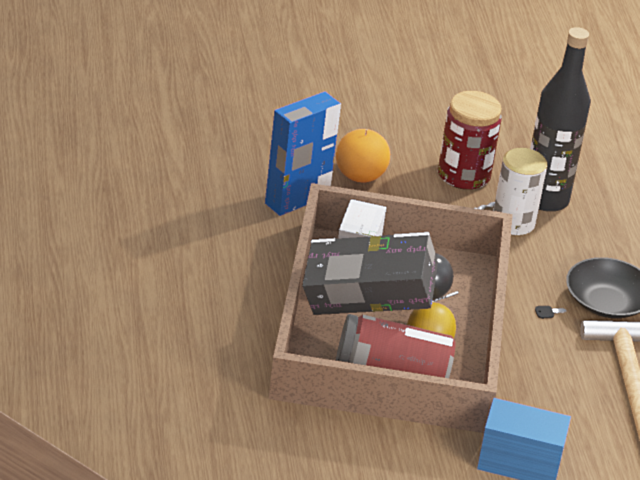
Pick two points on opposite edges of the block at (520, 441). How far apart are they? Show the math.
True span: about 10.3 cm
Endpoints: (484, 433), (562, 452)
Apparent span = sqrt((562 - 484)^2 + (452 - 433)^2) = 80 px
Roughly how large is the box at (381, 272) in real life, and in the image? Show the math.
True span: about 18.3 cm
Endpoints: (304, 277), (436, 270)
Apparent span = sqrt((436 - 304)^2 + (277 - 270)^2) = 132 px
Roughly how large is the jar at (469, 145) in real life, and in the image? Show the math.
True span: about 15.2 cm
Endpoints: (462, 188), (478, 91)
Apparent span = sqrt((478 - 462)^2 + (188 - 91)^2) = 98 px
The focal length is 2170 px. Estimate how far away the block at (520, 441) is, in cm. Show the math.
Depth = focal length * true span / apparent span = 2170 * 10.3 / 80 = 279.4 cm
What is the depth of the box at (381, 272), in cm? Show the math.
Depth = focal length * true span / apparent span = 2170 * 18.3 / 132 = 300.8 cm
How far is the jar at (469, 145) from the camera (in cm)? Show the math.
Depth = focal length * true span / apparent span = 2170 * 15.2 / 98 = 336.6 cm
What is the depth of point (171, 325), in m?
3.034
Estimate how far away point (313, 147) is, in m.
3.217
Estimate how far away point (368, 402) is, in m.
2.914
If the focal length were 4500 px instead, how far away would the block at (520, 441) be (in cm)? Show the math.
Depth = focal length * true span / apparent span = 4500 * 10.3 / 80 = 579.4 cm
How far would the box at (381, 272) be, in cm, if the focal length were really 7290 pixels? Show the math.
Depth = focal length * true span / apparent span = 7290 * 18.3 / 132 = 1010.7 cm
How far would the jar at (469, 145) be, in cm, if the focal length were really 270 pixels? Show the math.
Depth = focal length * true span / apparent span = 270 * 15.2 / 98 = 41.9 cm
